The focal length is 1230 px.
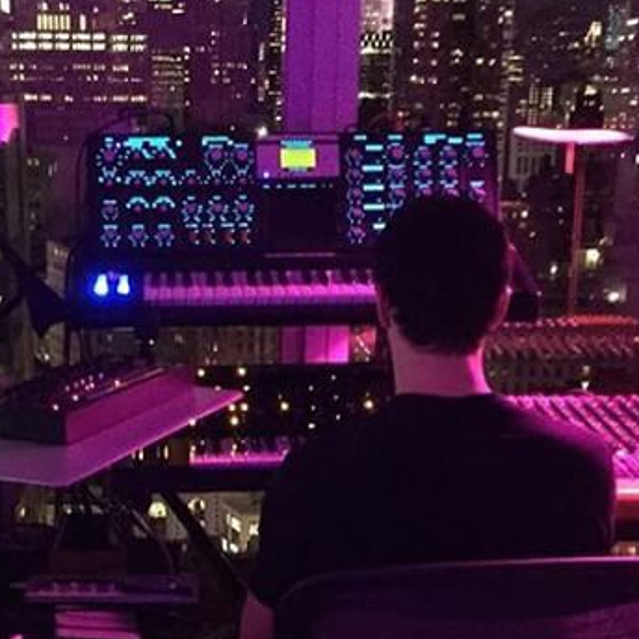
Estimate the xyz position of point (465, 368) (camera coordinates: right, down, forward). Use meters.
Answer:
(0.19, 0.06, 1.61)

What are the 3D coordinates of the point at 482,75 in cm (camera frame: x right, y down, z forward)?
(38, -58, 296)

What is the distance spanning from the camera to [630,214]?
10.7 feet

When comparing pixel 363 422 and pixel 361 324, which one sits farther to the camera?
pixel 361 324

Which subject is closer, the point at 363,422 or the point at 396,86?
the point at 363,422

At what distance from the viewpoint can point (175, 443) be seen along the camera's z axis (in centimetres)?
226

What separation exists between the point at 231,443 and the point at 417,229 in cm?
83

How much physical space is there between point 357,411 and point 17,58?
47.4 inches

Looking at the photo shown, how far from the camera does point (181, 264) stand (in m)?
2.43

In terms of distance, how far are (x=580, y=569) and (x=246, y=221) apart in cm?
134

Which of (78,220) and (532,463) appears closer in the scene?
(532,463)

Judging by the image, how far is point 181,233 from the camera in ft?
8.08

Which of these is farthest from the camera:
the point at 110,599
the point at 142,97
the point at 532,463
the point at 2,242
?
the point at 142,97

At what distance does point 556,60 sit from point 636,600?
193 centimetres

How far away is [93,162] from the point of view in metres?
2.46

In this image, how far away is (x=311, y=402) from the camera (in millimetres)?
2448

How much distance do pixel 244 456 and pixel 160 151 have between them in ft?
2.14

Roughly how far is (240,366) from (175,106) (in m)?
0.68

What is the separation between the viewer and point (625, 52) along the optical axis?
10.3 feet

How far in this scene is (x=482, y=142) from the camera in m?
2.59

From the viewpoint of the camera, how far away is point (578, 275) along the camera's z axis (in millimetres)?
3162

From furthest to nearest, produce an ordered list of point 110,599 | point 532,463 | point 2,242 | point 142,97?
point 142,97 > point 2,242 > point 110,599 > point 532,463

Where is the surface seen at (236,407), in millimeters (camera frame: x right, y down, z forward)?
(-162, 172, 2397)
